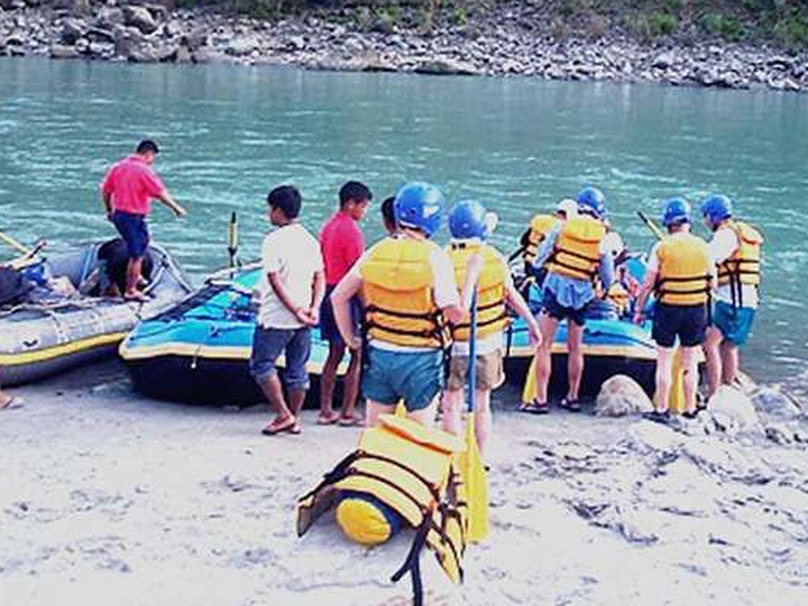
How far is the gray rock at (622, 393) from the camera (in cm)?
743.0
